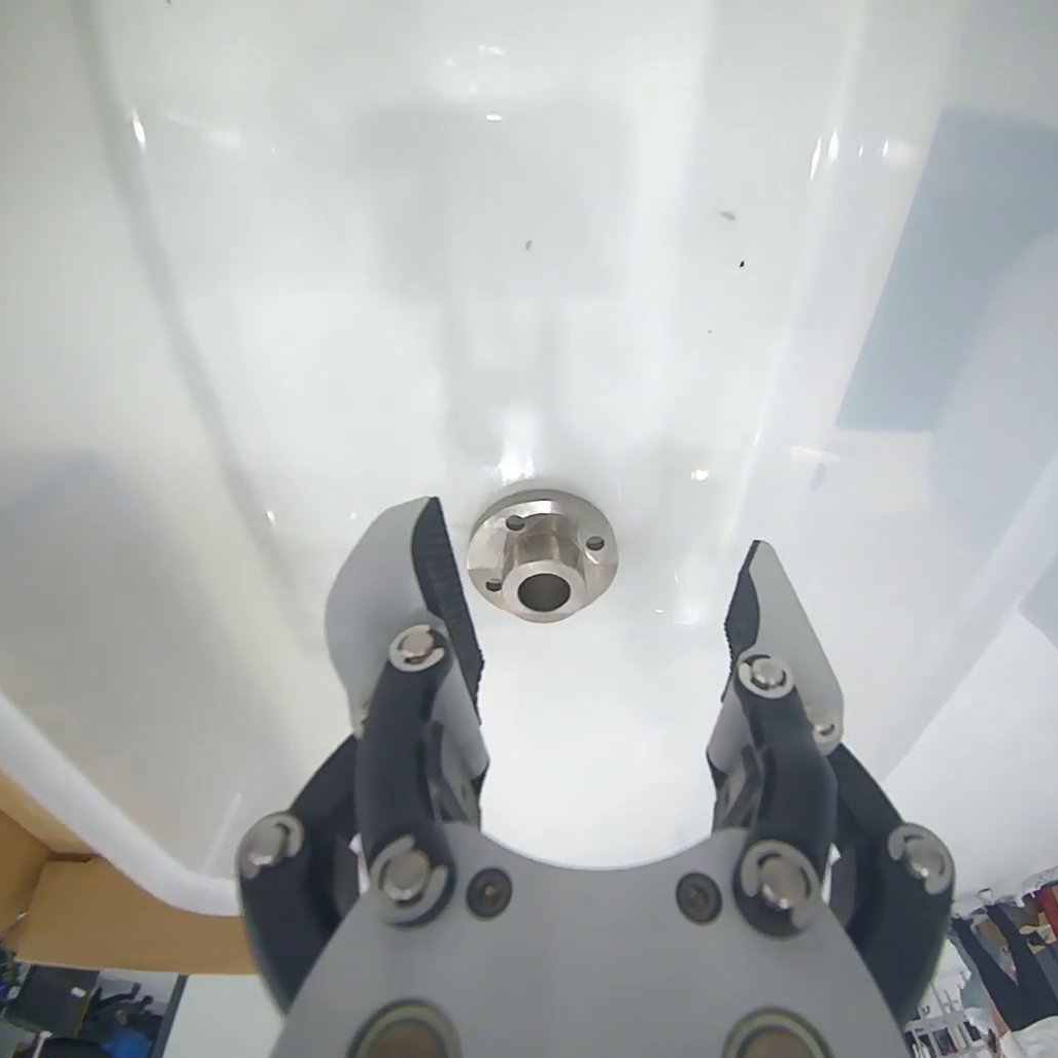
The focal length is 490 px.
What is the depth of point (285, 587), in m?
0.187
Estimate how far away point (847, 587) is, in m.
0.220
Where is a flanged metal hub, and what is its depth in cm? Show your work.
Position in the image: (543, 557)
Opposite edges: (476, 521), (608, 587)
Apparent size = sqrt((608 - 476)**2 + (587 - 521)**2) = 148 px
Real size ~ 5.3 cm
Depth = focal length * real size / apparent size = 490 * 5.3 / 148 = 17.5 cm
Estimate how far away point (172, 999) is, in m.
0.557
